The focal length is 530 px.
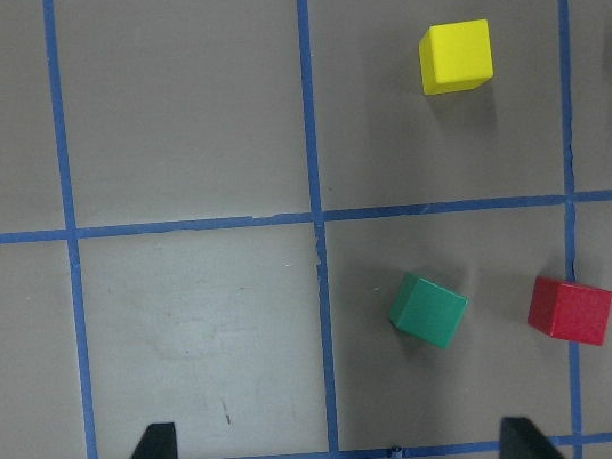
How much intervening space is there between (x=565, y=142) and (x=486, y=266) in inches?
5.45

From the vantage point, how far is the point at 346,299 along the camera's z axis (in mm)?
513

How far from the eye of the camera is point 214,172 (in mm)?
506

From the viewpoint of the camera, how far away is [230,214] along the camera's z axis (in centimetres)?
50.8

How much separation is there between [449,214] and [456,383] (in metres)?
0.17

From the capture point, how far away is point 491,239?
513 mm

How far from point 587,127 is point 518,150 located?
0.07 meters

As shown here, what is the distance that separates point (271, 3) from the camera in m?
0.50

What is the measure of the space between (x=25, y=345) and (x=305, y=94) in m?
0.37

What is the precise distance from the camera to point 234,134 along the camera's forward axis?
505 millimetres

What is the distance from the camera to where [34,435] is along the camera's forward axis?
51.5cm

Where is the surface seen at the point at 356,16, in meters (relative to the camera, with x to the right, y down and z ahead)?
(0.047, -0.199, 0.501)

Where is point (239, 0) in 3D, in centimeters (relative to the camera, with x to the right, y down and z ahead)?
(-6.3, -21.4, 49.9)

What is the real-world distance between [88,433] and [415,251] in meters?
0.37

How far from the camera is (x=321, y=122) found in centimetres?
50.5

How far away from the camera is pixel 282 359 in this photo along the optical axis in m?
0.52

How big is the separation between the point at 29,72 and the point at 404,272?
0.41 meters

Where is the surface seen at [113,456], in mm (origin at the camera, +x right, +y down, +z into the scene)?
(-192, 226, 518)
